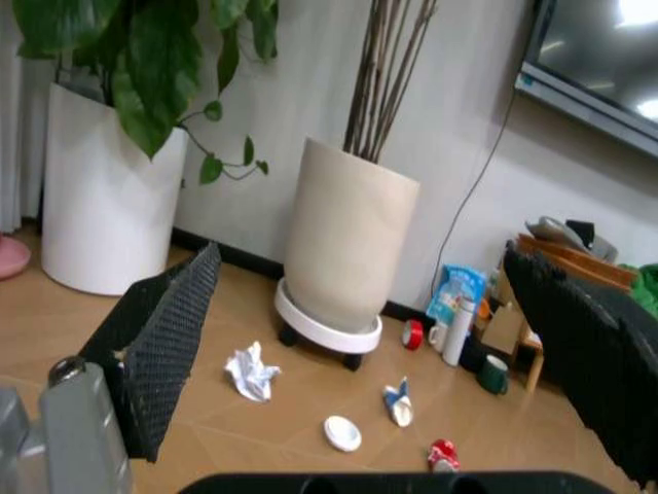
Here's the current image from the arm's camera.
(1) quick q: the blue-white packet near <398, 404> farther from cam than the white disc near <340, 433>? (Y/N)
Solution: Y
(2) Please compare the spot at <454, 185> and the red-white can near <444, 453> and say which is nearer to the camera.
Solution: Looks like the red-white can near <444, 453>.
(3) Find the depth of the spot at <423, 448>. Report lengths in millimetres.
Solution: The depth is 902 mm.
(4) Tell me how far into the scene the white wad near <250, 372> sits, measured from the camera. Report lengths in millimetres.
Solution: Close to 839 mm.
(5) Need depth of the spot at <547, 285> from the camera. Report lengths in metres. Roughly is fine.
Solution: That's 0.10 m.
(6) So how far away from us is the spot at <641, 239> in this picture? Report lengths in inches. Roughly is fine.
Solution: Close to 65 in.
